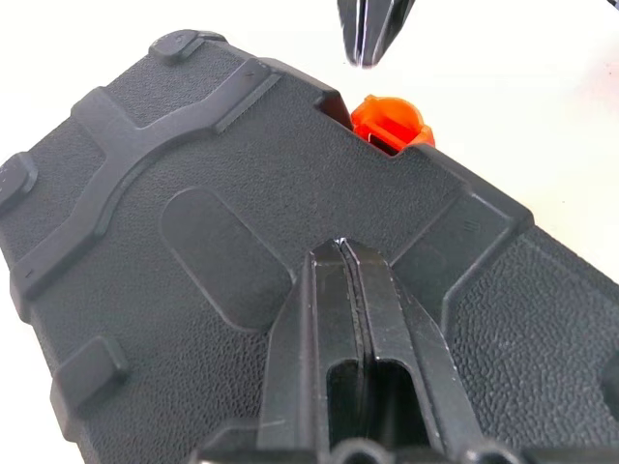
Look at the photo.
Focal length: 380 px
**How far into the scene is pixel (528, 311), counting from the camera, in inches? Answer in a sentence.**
The z-distance from the camera to pixel (528, 311) is 3.6 inches.

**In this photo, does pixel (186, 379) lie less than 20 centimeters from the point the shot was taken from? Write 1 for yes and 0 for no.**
1

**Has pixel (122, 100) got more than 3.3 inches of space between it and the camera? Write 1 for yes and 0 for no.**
1

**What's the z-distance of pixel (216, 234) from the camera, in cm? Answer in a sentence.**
Pixel (216, 234) sits 11.7 centimeters from the camera.

